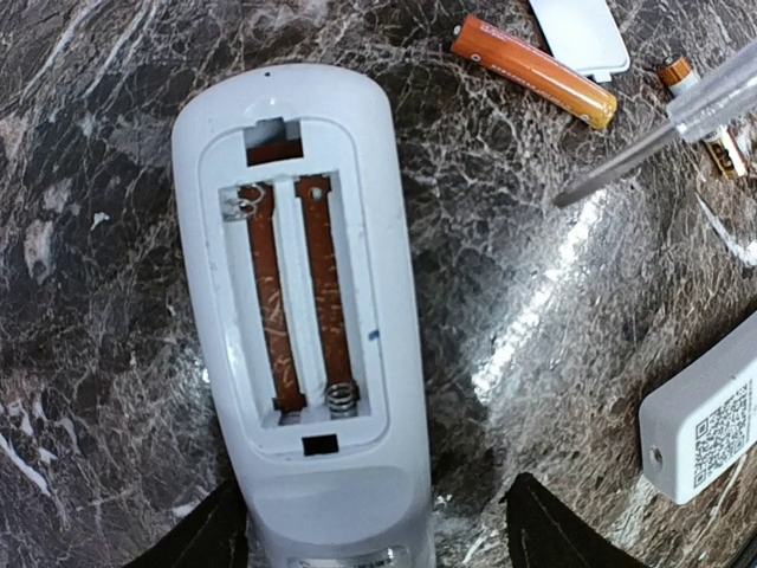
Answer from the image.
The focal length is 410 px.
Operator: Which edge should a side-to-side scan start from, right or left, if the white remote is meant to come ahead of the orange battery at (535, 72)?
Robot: left
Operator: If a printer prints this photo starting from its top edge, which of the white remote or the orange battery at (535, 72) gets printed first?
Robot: the orange battery
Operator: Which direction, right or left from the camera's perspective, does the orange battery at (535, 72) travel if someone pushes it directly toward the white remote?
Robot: left
